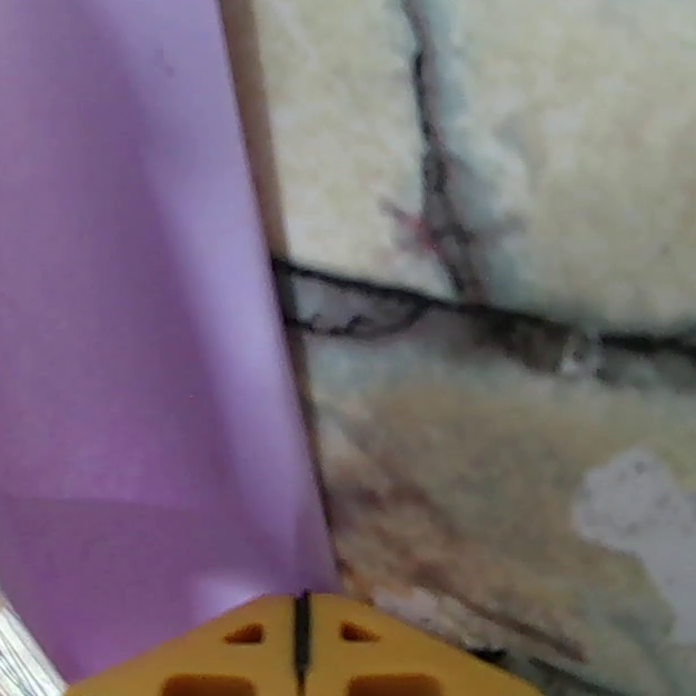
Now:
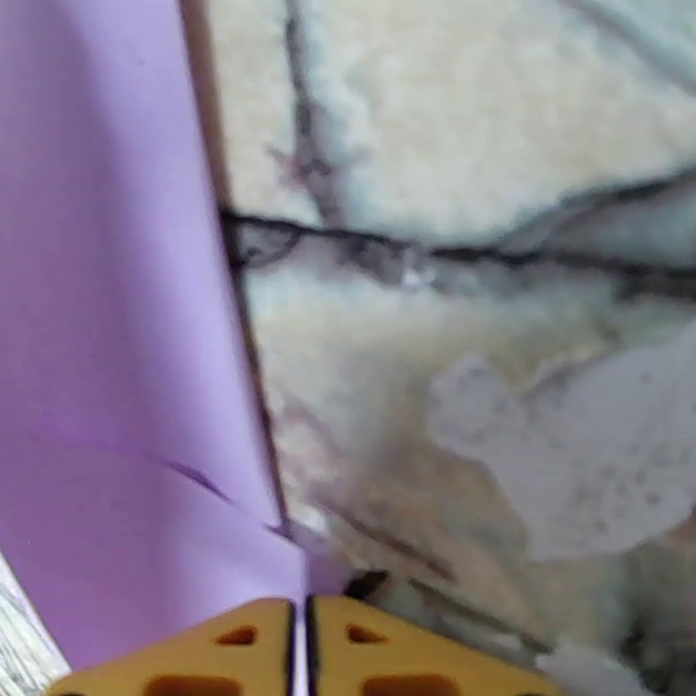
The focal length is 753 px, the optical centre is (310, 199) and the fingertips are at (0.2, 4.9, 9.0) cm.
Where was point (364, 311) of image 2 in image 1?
[506, 397]
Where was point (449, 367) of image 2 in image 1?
[609, 460]
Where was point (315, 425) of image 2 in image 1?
[430, 509]
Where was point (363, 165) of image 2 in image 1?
[515, 234]
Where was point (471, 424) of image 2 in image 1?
[627, 517]
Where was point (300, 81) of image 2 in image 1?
[432, 129]
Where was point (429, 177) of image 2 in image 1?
[603, 255]
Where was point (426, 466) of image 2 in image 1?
[566, 555]
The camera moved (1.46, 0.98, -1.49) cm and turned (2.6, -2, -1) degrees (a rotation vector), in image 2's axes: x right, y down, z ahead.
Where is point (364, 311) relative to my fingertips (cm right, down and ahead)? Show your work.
Match in image 1: (506, 397)
Lens distortion: small
Without the rotation = (506, 397) rotated by (-2.6, 2, 1) degrees = (533, 440)
Disparity in x = 533 - 364 = 169 px
Pixels from centre = 533 - 310 = 223 px
Depth = (focal length * move right - pixels from centre * move ahead) / disparity = (753 * 1.46 - 223 * (-1.49)) / 169 = (1099.38 - (-332.27)) / 169 = 1431.65 / 169 = 8.5 cm
Right of the camera = (x - centre x) * depth / focal length = (364 - 310) * 8.5 / 753 = 0.6 cm
Down from the camera = (y - centre y) * depth / focal length = (311 - 199) * 8.5 / 753 = 1.3 cm
From the fingertips = (right, down, depth) - fingertips = (0.6, 1.3, 8.5) - (0.2, 4.9, 9.0) = (0.4, -3.6, -0.5) cm
If I closed now, would that point be between the fingertips? no
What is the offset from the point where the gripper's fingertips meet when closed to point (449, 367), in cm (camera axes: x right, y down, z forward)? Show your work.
Match in image 1: (609, 460)
Lens distortion: too large to triangulate
Depth by eye: about 7.3 cm
Right of the camera = (x - centre x) * depth / focal length = (449 - 310) * 7.3 / 753 = 1.3 cm
Down from the camera = (y - centre y) * depth / focal length = (367 - 199) * 7.3 / 753 = 1.6 cm
From the fingertips = (right, down, depth) - fingertips = (1.3, 1.6, 7.3) - (0.2, 4.9, 9.0) = (1.1, -3.3, -1.7) cm
If I closed now, would that point be between the fingertips? no
